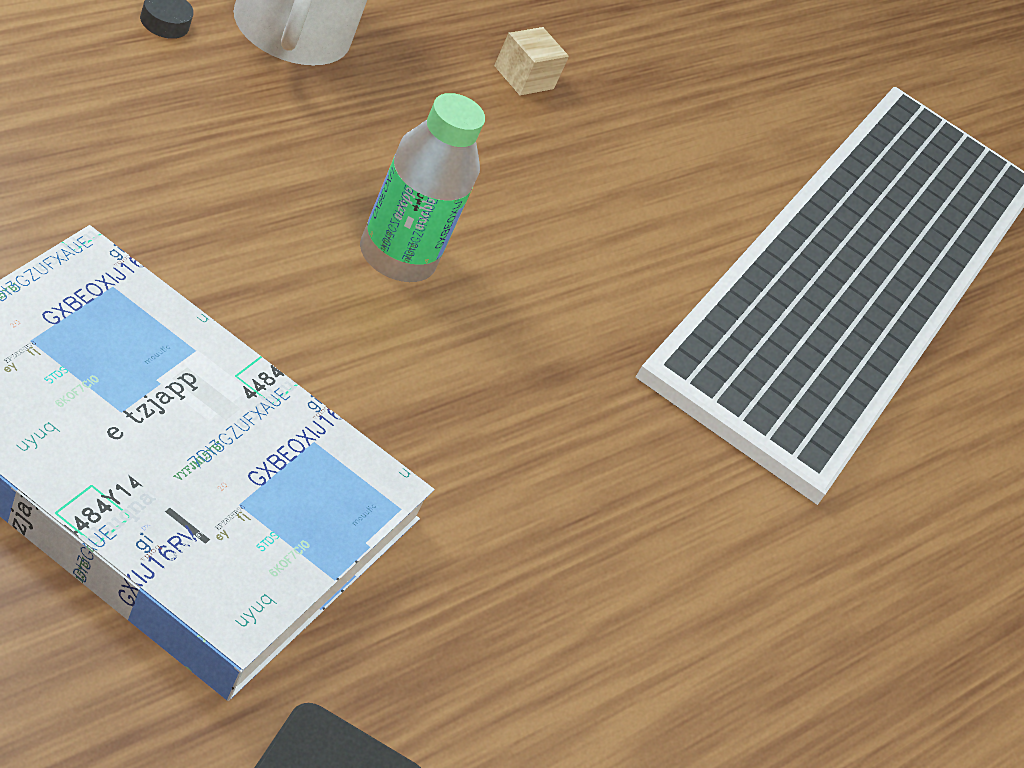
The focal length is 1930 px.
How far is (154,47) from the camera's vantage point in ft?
3.928

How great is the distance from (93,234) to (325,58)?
10.51 inches

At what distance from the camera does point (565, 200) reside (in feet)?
4.062

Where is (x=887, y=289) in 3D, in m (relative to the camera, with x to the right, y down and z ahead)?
(0.246, -0.062, 1.266)

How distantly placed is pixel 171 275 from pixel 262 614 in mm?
246

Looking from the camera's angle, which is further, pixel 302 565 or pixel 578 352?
pixel 578 352

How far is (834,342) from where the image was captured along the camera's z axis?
47.57 inches

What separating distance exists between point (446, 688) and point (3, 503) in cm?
23.0

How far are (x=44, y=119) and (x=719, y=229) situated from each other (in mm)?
440

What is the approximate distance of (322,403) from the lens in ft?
3.306

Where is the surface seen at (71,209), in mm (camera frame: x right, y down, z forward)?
(-245, -97, 1076)

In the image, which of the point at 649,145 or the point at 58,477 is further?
the point at 649,145

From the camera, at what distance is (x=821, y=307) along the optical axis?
1228mm

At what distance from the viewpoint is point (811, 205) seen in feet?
4.266

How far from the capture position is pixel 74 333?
38.59 inches

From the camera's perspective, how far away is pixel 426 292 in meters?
1.133
